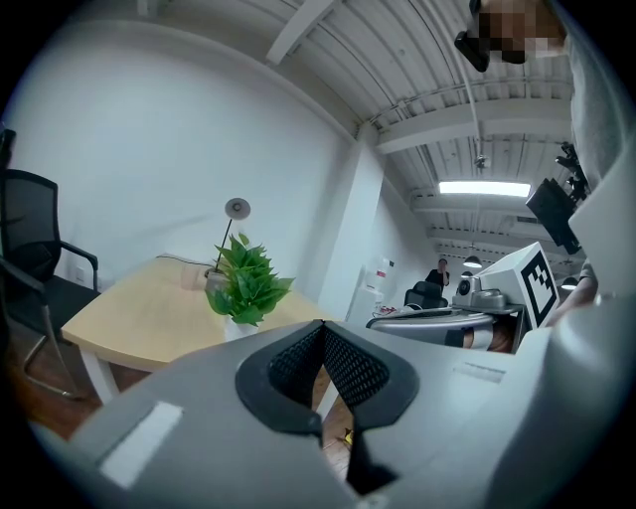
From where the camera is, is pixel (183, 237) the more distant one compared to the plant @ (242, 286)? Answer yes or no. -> Yes
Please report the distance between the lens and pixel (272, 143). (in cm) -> 110 cm
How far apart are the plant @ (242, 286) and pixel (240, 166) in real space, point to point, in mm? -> 1101 mm
